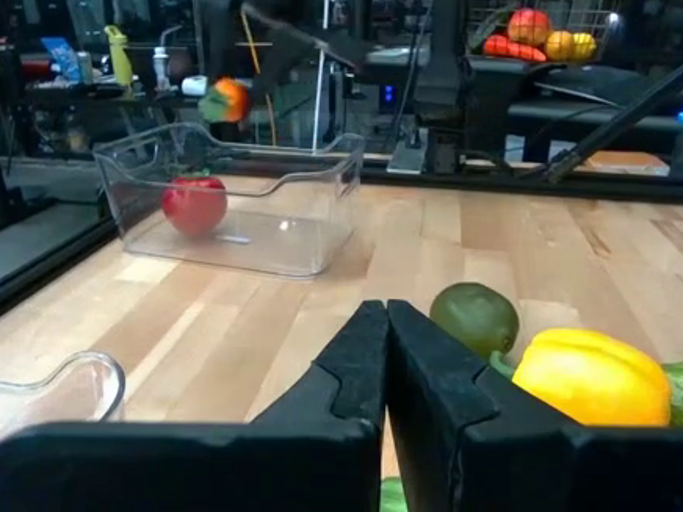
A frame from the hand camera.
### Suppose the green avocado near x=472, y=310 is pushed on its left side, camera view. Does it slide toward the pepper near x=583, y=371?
Yes.

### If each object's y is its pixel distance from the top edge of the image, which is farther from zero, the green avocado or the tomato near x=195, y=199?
The green avocado.

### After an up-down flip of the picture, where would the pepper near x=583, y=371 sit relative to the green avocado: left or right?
Right.

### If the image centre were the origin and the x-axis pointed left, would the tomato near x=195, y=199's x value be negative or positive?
Positive.

